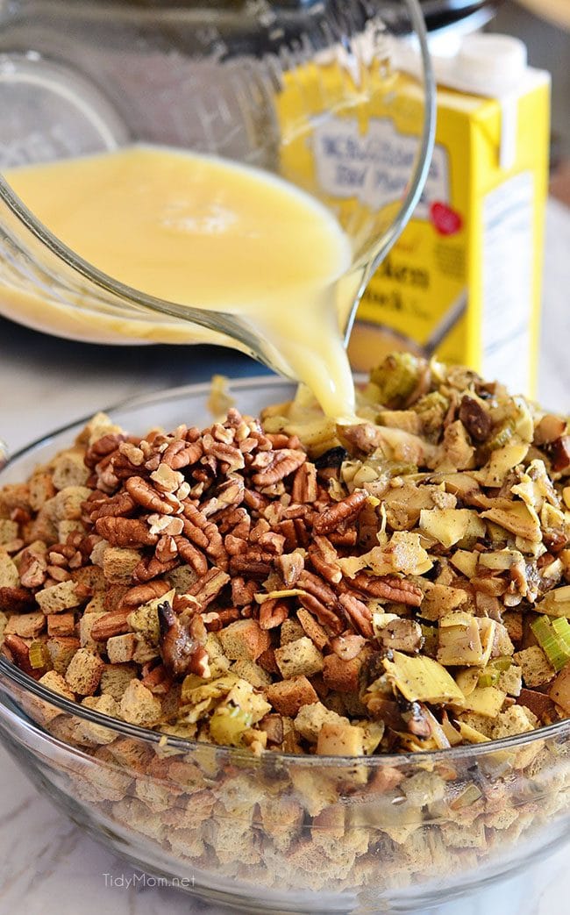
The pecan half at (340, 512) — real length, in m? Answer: 0.024
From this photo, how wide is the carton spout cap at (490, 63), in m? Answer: 0.032
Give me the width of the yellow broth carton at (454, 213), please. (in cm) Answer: 11.2
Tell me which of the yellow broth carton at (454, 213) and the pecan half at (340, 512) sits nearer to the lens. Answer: pecan half
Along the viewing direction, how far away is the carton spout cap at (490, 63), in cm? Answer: 87.6
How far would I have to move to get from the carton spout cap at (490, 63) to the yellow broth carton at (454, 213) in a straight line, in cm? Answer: 8.2
